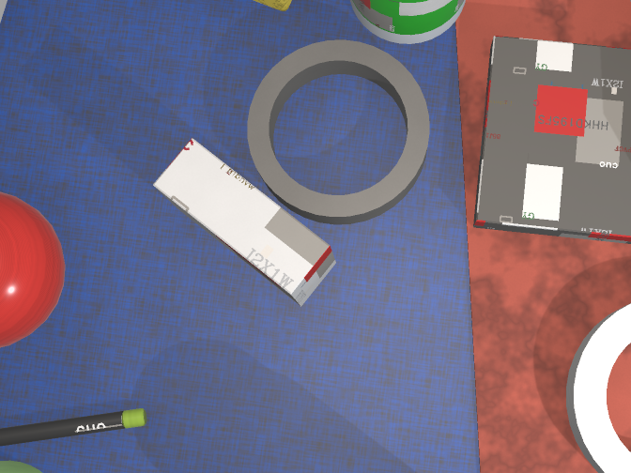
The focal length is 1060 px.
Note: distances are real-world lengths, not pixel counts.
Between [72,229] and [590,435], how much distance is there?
304 millimetres

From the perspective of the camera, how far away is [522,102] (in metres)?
0.574

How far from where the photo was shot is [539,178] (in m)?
0.566

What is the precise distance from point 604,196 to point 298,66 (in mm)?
181

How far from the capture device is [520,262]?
1.905ft

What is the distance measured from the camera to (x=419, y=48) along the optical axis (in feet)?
1.992

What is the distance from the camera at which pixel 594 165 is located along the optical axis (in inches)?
22.26

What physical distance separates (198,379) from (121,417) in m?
0.045

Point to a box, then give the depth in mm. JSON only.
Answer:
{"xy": [598, 143], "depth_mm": 567}

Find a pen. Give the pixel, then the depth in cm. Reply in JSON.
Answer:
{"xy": [44, 431], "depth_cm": 57.6}

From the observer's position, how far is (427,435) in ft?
1.874

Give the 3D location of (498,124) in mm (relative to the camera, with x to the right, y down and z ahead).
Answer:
(99, -61, 573)

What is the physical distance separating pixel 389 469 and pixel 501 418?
67 mm

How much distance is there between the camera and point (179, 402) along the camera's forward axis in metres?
0.583

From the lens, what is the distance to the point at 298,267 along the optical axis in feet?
1.728

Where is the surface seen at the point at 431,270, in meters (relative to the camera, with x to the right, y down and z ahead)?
(0.064, 0.019, 0.586)
